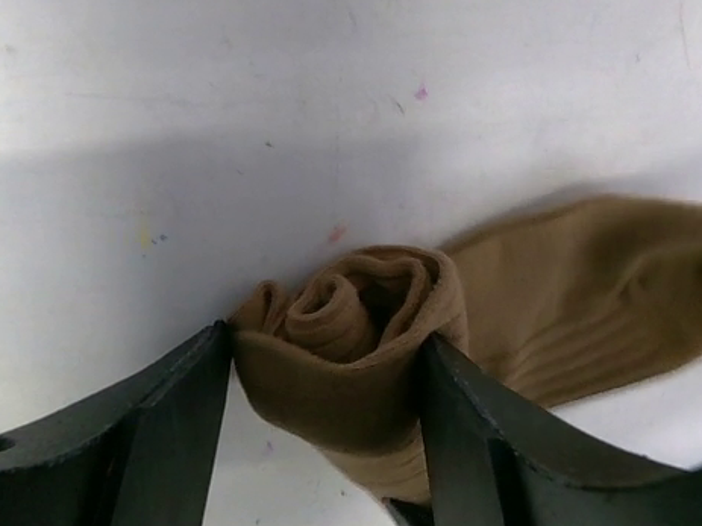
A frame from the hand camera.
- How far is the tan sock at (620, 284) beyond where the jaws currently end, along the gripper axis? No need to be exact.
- About 4 cm along the axis.
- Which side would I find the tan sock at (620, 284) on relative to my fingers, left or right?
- Right, judging by the image.
